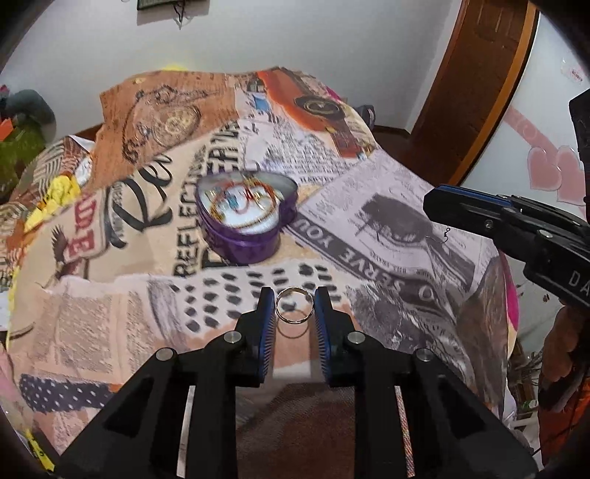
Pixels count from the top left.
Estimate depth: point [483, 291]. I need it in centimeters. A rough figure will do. 20 cm
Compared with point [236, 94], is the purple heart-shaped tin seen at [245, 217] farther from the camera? no
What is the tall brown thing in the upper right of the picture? It is a wooden door.
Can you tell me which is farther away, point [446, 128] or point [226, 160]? point [446, 128]
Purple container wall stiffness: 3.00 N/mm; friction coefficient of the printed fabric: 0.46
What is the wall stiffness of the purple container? 3.00 N/mm
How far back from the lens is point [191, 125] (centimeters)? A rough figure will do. 45 cm
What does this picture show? A black gripper is over a bed or similar surface covered with printed fabric, with a purple container of colourful bands or bracelets on it and a brown door in the background.
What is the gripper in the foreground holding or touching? It has a thin metal ring between its fingertips.
